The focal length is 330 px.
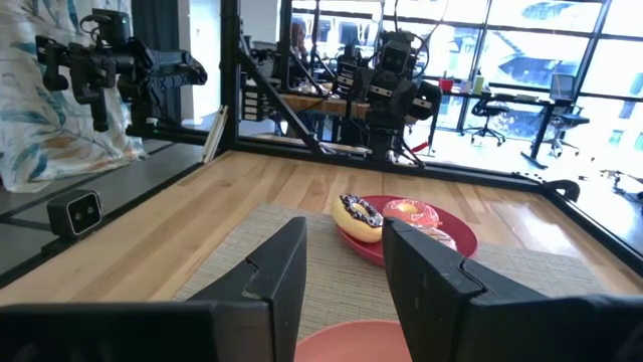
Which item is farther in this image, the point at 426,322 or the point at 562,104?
the point at 562,104

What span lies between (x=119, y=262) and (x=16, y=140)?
261.2 centimetres

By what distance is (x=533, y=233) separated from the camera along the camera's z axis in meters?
0.529

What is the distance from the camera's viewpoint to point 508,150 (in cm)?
355.1

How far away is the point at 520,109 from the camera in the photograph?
11.792 feet

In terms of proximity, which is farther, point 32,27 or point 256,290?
point 32,27

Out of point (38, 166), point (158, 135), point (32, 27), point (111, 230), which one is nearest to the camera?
point (111, 230)

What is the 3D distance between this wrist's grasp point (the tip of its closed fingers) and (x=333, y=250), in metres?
0.331

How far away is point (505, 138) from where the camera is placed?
3676 mm

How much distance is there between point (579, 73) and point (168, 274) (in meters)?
4.435

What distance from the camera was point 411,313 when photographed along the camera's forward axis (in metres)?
0.083

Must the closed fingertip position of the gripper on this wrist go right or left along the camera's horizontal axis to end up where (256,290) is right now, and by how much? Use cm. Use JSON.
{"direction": "left", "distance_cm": 2.2}

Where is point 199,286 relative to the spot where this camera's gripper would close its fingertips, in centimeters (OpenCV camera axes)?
(-13.8, 9.2, 23.5)

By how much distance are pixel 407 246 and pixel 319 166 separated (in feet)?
2.180

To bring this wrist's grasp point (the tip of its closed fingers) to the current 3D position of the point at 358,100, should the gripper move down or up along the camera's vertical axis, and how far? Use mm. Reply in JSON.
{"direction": "up", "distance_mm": 159}

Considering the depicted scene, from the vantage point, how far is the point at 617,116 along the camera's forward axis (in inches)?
135.68

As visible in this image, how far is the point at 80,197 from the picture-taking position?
1.285ft

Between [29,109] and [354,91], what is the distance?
105.24 inches

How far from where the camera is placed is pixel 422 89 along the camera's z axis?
55.7 cm

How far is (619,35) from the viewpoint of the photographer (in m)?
3.260

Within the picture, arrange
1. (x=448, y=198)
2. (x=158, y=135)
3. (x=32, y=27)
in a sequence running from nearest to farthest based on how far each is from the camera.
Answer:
(x=448, y=198) < (x=158, y=135) < (x=32, y=27)

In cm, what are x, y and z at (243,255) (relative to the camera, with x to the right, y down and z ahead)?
(-9.4, 9.2, 40.1)

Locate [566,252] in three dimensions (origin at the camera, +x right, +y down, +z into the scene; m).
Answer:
(0.366, 0.107, 0.480)

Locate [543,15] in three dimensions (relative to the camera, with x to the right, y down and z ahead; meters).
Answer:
(2.333, -1.730, 3.376)

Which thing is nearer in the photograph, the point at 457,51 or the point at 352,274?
the point at 352,274

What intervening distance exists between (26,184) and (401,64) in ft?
9.182

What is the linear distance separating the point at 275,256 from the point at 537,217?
0.658 m
